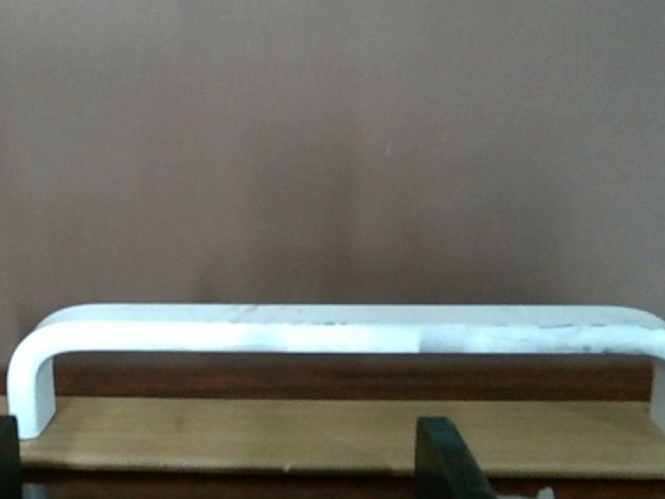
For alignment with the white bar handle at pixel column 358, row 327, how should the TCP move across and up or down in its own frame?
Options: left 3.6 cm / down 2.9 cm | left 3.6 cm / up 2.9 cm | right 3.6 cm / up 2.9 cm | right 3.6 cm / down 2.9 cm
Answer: right 3.6 cm / up 2.9 cm
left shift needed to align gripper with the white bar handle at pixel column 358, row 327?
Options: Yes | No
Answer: No
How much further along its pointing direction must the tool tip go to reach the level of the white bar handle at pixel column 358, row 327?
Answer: 1.0 cm
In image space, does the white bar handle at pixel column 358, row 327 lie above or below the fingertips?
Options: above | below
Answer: above
